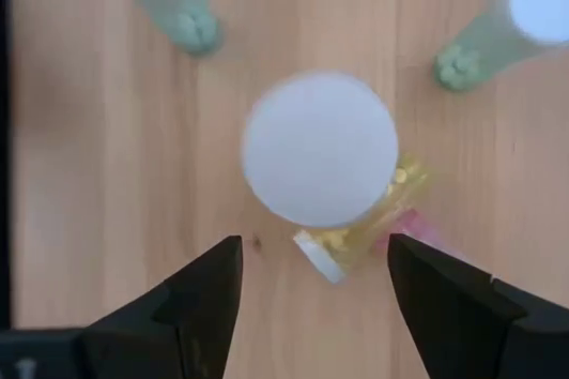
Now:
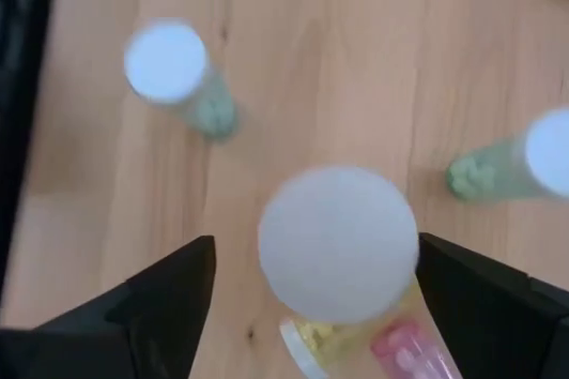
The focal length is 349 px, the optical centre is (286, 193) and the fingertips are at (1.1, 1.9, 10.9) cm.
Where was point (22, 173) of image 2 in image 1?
[8, 113]
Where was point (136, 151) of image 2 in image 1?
[121, 78]
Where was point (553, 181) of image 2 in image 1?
[538, 30]
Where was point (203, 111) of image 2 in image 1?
[185, 25]
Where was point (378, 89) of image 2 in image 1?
out of view
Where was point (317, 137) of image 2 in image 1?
[301, 45]
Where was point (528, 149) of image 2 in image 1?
[511, 2]
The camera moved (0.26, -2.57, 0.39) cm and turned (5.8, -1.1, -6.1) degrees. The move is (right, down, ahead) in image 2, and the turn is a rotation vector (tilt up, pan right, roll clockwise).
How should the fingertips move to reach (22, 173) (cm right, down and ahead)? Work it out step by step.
In image 1: (8, 113)
Lens distortion: small
With the camera's turn undone = (8, 113) rotated by (-5.8, 1.1, 6.1) degrees = (32, 123)
Parallax in y = 123 - 173 = -50 px
Pixels from centre = 123 - 193 = -70 px
Depth = (focal length * move down - pixels from centre * move ahead) / parallax = (349 * (-2.57) - (-70) * 0.39) / (-50) = (-896.93 - (-27.3)) / (-50) = -869.63 / (-50) = 17.4 cm
Right of the camera = (x - centre x) * depth / focal length = (22 - 286) * 17.4 / 349 = -13.2 cm
Down from the camera = (y - centre y) * depth / focal length = (173 - 193) * 17.4 / 349 = -1.0 cm
From the fingertips = (right, down, depth) - fingertips = (-13.2, -1.0, 17.4) - (1.1, 1.9, 10.9) = (-14.3, -2.9, 6.5) cm
Between the fingers? no
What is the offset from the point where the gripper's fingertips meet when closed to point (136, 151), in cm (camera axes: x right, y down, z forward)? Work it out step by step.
In image 1: (121, 78)
Lens distortion: small
With the camera's turn undone = (121, 78) rotated by (-5.8, 1.1, 6.1) degrees = (145, 101)
Parallax in y = 101 - 151 = -50 px
Pixels from centre = 101 - 193 = -92 px
Depth = (focal length * move down - pixels from centre * move ahead) / parallax = (349 * (-2.57) - (-92) * 0.39) / (-50) = (-896.93 - (-35.88)) / (-50) = -861.05 / (-50) = 17.2 cm
Right of the camera = (x - centre x) * depth / focal length = (136 - 286) * 17.2 / 349 = -7.4 cm
Down from the camera = (y - centre y) * depth / focal length = (151 - 193) * 17.2 / 349 = -2.1 cm
From the fingertips = (right, down, depth) - fingertips = (-7.4, -2.1, 17.2) - (1.1, 1.9, 10.9) = (-8.5, -4.0, 6.3) cm
Between the fingers? no
